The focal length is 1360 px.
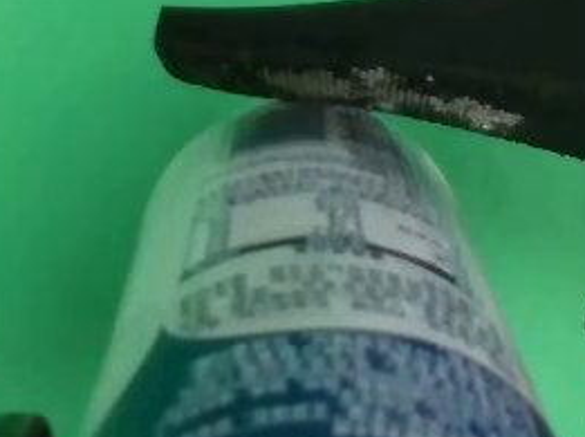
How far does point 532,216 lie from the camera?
47.5cm

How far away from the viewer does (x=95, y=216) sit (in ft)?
1.28

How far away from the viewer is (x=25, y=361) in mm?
375

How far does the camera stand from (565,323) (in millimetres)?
477

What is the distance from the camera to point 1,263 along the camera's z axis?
37.4 centimetres

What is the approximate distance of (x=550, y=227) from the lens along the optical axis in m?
0.48

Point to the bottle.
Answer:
(323, 366)

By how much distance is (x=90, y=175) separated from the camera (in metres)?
0.39

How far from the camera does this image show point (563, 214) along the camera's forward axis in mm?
484
